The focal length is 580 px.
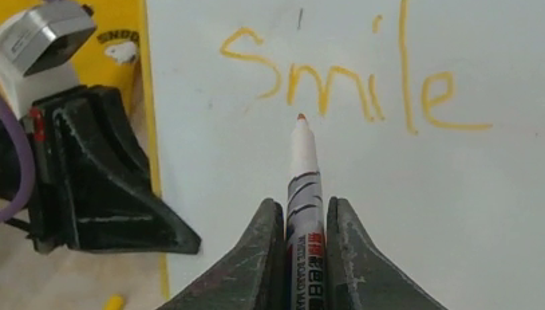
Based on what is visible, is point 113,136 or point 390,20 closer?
point 390,20

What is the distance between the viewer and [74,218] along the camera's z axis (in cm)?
38.6

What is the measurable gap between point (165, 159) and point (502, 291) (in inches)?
8.46

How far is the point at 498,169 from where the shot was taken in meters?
0.275

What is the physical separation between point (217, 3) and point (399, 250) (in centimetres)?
16.8

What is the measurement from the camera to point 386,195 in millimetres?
309

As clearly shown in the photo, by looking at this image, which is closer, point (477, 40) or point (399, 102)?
point (477, 40)

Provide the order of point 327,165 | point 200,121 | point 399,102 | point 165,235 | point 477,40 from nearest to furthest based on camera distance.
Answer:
point 477,40 < point 399,102 < point 327,165 < point 200,121 < point 165,235

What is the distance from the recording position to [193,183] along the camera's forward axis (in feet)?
1.215

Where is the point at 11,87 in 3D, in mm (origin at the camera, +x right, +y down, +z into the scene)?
(-154, -40, 358)

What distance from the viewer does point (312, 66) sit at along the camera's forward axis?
30.4cm

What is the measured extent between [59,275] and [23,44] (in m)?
0.225

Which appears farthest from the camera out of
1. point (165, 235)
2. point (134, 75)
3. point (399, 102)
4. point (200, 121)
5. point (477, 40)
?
point (134, 75)

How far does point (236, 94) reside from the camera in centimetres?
33.2

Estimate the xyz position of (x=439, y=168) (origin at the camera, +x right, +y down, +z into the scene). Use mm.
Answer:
(86, 7, 289)

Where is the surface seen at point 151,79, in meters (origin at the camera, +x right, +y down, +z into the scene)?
(-0.072, -0.046, 0.356)

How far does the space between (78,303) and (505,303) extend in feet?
1.094

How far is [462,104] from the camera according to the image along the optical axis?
273mm

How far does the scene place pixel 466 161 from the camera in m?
0.281

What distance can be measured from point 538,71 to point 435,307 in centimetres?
20.6

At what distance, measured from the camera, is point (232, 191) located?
0.358 meters

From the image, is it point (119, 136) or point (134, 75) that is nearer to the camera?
point (119, 136)

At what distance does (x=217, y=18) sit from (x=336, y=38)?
71mm
